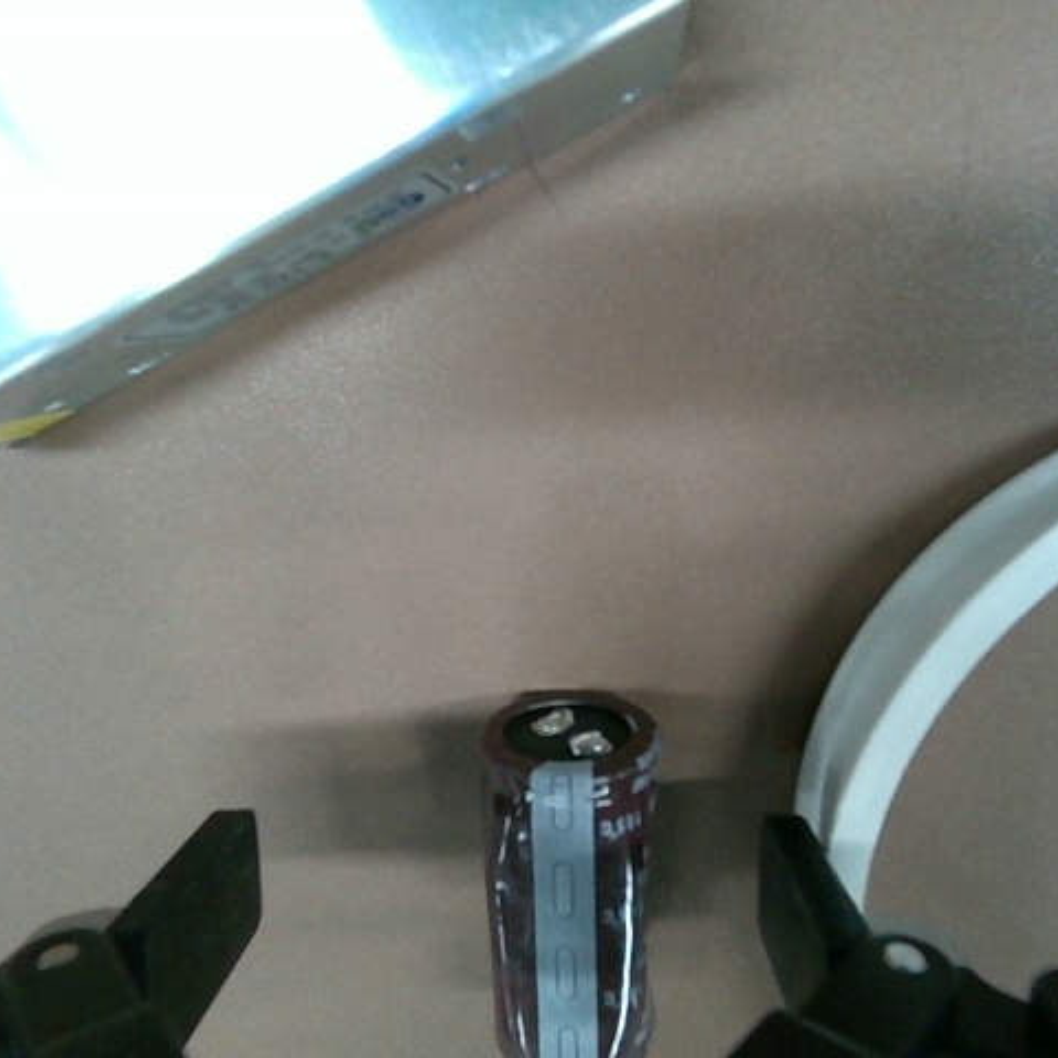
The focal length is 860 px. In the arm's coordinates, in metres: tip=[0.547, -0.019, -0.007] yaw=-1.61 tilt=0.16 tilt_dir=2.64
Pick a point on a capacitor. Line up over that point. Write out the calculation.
Capacitor: pixel (574, 880)
Where the gripper would land: (508, 861)
Gap right in the picture: about 0.014 m
Gap up in the picture: about 0.016 m (measured in the arm's xy plane; from this camera angle, the point appears below the landing spot)
Picture right, in the arm's axes = (cos(yaw), sin(yaw)) = (cos(-1.61), sin(-1.61)) = (-0.039, -0.999)
Picture up, in the arm's axes = (-sin(yaw), cos(yaw)) = (0.999, -0.039)
Move = gap right * picture right + gap up * picture up = 0.014 * (-0.039, -0.999) + 0.016 * (0.999, -0.039) = (0.015, -0.015) m
Target = tip + move = (0.547, -0.019) + (0.015, -0.015) = (0.562, -0.034) m
Distance to move = sqrt(0.015^2 + (-0.015)^2) = 0.021 m
Lined up already (within 0.02 m)? 0.021 >= 0.02, so no
